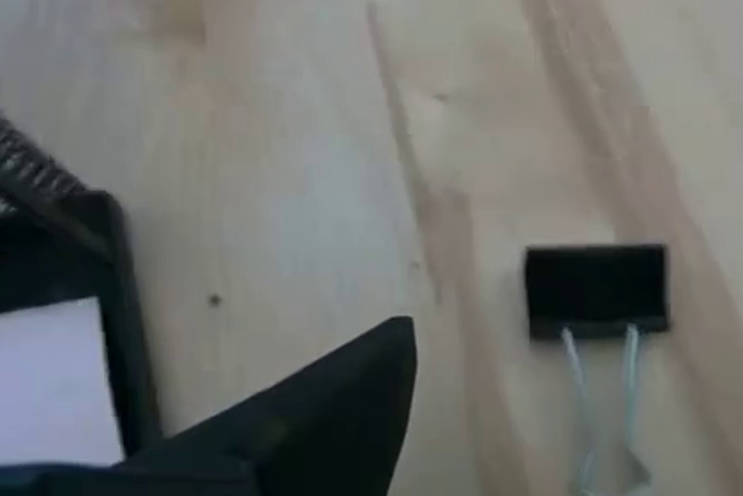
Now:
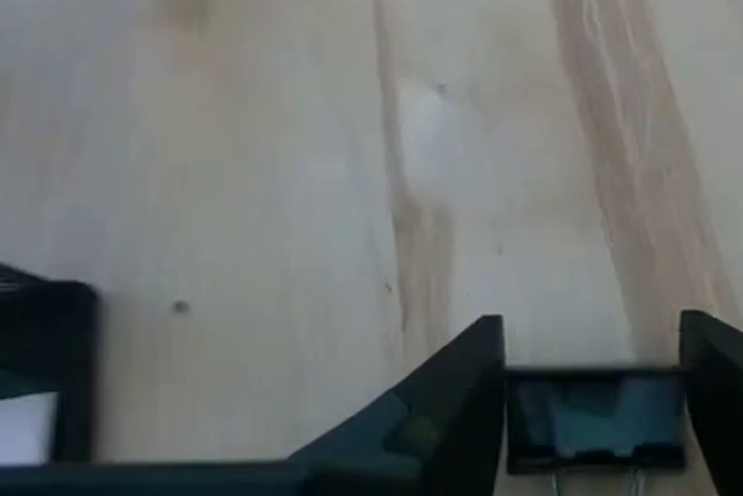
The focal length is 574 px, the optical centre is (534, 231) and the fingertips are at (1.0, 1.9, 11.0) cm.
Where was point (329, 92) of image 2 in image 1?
[337, 102]
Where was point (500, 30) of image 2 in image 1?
[488, 48]
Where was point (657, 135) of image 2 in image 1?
[634, 131]
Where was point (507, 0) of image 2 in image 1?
[491, 23]
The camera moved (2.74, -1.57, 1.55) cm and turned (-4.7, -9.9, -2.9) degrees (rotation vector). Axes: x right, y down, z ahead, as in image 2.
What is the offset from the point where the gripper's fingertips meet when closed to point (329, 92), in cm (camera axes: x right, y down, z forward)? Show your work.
Match in image 1: (337, 102)
Lens distortion: small
Without the rotation = (337, 102) rotated by (4.7, 9.9, 2.9) degrees = (447, 51)
Shift in x = 447 - 329 = 118 px
Pixels from centre = 447 - 534 = -87 px
Depth = (focal length * move right - pixels from centre * move ahead) / shift = (574 * 2.74 - (-87) * 1.55) / 118 = (1572.76 - (-134.85)) / 118 = 1707.61 / 118 = 14.5 cm
Right of the camera = (x - centre x) * depth / focal length = (329 - 534) * 14.5 / 574 = -5.2 cm
Down from the camera = (y - centre y) * depth / focal length = (92 - 231) * 14.5 / 574 = -3.5 cm
Offset = (right, down, depth) - fingertips = (-5.2, -3.5, 14.5) - (1.0, 1.9, 11.0) = (-6.2, -5.4, 3.5) cm
Between the fingers? no
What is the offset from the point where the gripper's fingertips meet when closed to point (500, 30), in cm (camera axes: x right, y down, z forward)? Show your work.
Match in image 1: (488, 48)
Lens distortion: small
Without the rotation = (488, 48) rotated by (4.7, 9.9, 2.9) degrees = (598, -6)
Shift in x = 598 - 500 = 98 px
Pixels from centre = 598 - 534 = 64 px
Depth = (focal length * move right - pixels from centre * move ahead) / shift = (574 * 2.74 - 64 * 1.55) / 98 = (1572.76 - 99.2) / 98 = 1473.56 / 98 = 15.0 cm
Right of the camera = (x - centre x) * depth / focal length = (500 - 534) * 15.0 / 574 = -0.9 cm
Down from the camera = (y - centre y) * depth / focal length = (30 - 231) * 15.0 / 574 = -5.3 cm
Offset = (right, down, depth) - fingertips = (-0.9, -5.3, 15.0) - (1.0, 1.9, 11.0) = (-1.9, -7.2, 4.0) cm
Between the fingers? no
